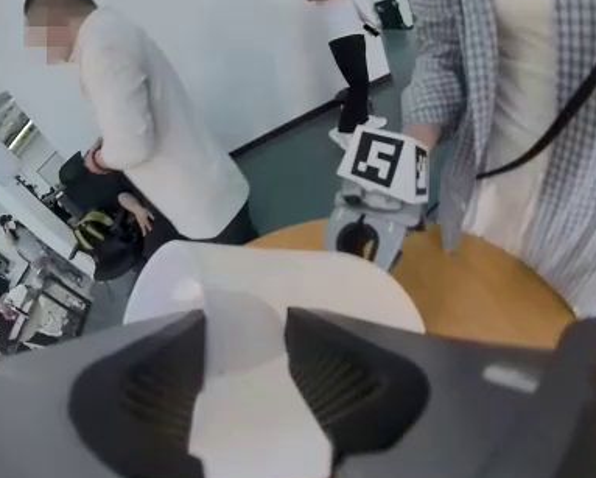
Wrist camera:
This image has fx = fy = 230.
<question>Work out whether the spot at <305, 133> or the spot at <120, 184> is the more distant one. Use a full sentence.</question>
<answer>Comparing how far the spot at <305, 133> and the spot at <120, 184> are from the camera, the farther is the spot at <305, 133>.</answer>
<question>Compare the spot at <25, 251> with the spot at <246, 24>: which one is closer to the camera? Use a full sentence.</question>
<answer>Of the spot at <246, 24> and the spot at <25, 251>, the one nearer the lens is the spot at <246, 24>.</answer>
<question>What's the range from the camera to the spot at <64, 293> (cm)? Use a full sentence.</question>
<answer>The spot at <64, 293> lies at roughly 151 cm from the camera.</answer>
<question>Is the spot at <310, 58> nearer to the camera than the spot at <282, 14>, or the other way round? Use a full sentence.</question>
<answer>The nearer to the camera, of the spot at <282, 14> and the spot at <310, 58>, is the spot at <282, 14>.</answer>
